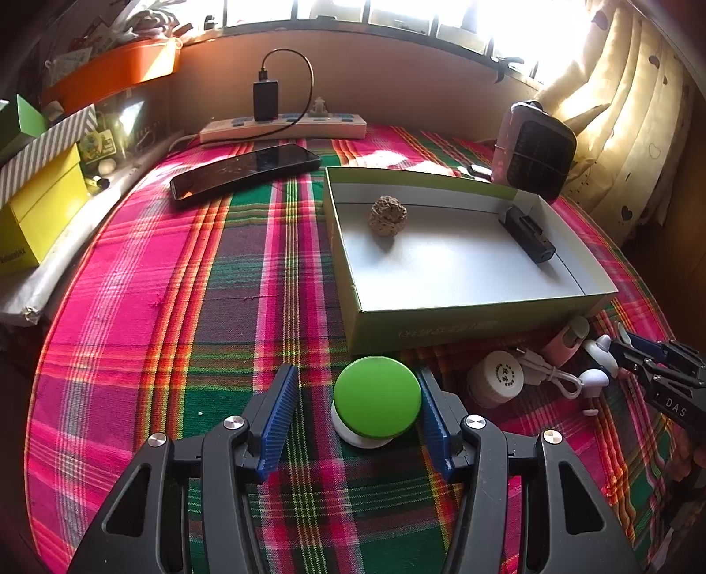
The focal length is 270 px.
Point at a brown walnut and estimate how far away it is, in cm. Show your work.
Location: (387, 217)
Endpoints: (370, 212), (405, 222)
Size in pixels = sqrt((405 - 370)^2 + (222 - 212)^2) = 36 px
Real size: about 2.6 cm
Distance = focal length * real size / size in pixels = 270 * 2.6 / 36 = 19.5 cm
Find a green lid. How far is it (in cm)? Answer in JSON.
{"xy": [377, 397], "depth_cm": 9.5}
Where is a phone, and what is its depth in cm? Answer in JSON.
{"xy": [245, 172], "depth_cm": 23.4}
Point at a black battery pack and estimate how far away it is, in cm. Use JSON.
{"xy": [527, 233], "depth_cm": 21.3}
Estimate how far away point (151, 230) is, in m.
0.185
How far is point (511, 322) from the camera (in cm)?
13.6
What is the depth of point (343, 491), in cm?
9.5
